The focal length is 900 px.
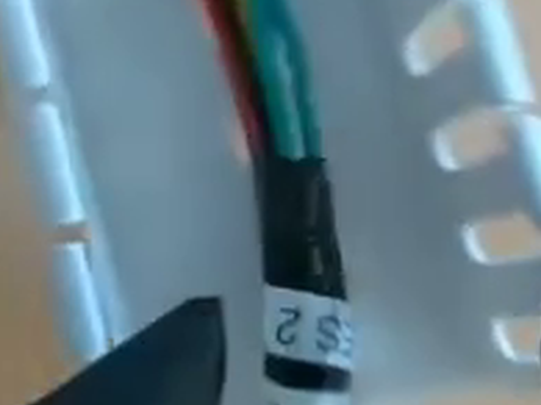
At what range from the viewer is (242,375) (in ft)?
0.461

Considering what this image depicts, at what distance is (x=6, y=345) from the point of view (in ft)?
0.481

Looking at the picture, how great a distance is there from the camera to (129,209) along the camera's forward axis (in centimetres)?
14.4

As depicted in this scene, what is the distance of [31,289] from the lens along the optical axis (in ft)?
0.481

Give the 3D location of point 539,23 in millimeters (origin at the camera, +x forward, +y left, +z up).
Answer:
(156, -48, 32)

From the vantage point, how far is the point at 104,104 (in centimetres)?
14.4

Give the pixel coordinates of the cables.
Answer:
(298, 348)

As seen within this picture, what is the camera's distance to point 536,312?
0.368 feet

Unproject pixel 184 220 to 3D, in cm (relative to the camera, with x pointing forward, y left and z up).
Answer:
(14.2, 1.3, -0.3)

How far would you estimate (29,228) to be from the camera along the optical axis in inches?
5.75

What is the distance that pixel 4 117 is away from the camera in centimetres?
14.5
